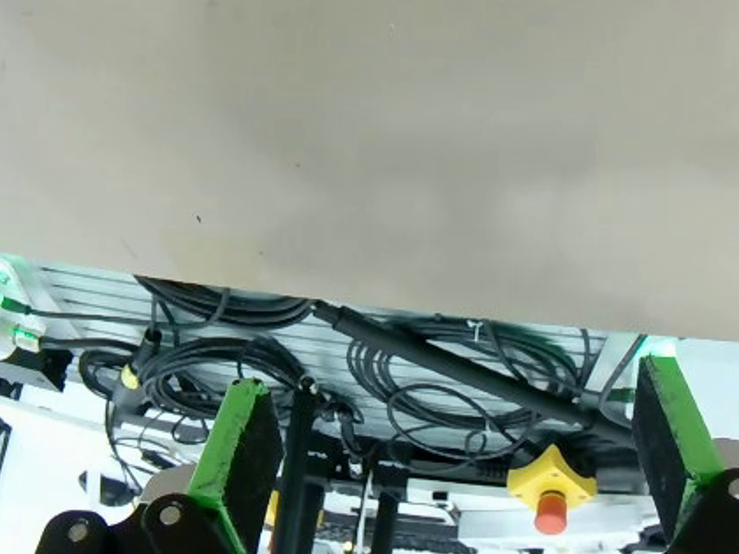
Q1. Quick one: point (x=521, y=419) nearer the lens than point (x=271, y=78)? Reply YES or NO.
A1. NO

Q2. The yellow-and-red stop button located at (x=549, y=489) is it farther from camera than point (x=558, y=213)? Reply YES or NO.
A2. YES

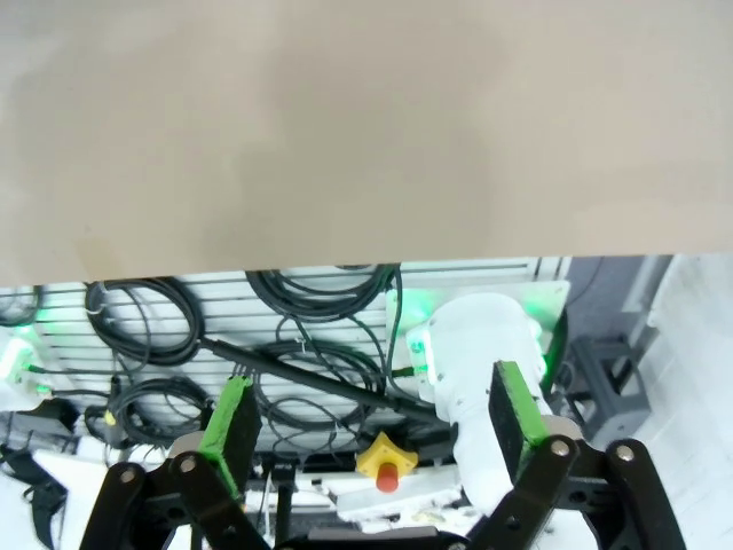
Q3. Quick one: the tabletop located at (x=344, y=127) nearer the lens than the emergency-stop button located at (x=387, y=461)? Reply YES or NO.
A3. YES

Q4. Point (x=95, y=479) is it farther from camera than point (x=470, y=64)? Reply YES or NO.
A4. YES

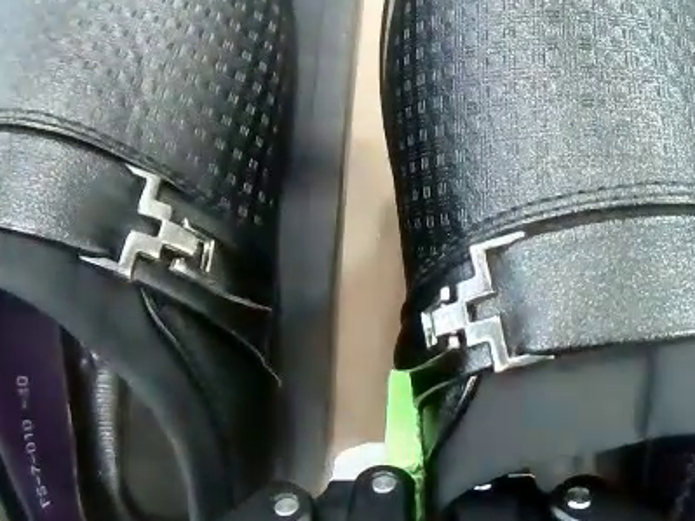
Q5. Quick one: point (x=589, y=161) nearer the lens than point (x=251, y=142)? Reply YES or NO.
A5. YES

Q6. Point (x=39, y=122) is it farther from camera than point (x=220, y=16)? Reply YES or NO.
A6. NO

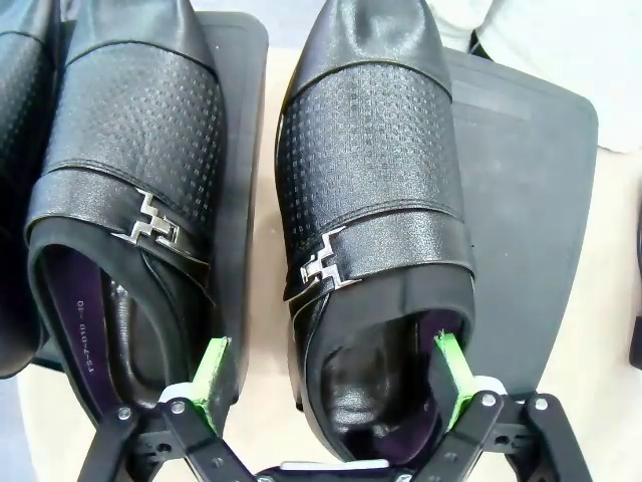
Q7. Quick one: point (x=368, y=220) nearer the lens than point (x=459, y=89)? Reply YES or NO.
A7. YES

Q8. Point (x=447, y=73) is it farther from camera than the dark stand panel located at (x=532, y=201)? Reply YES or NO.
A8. NO

